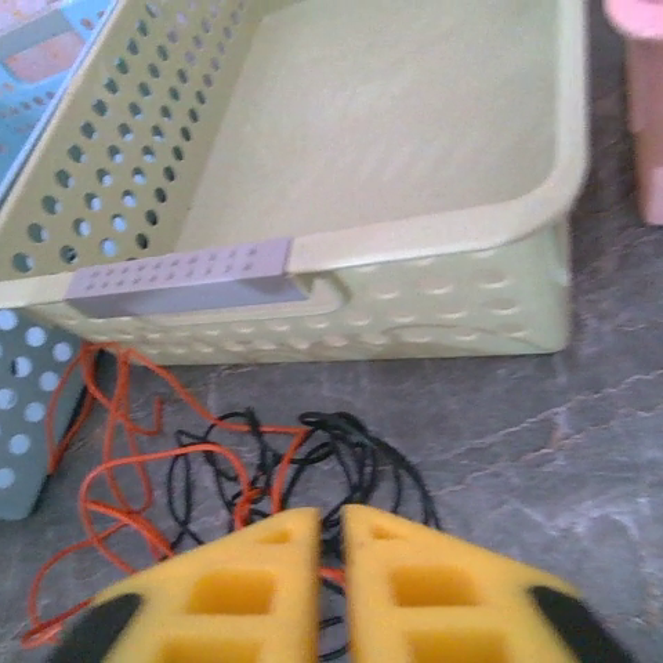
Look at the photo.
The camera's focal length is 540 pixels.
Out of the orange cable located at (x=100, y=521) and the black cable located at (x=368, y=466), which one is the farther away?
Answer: The orange cable is deeper.
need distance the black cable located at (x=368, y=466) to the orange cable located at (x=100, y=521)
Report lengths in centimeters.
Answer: Estimated: 12.0 cm.
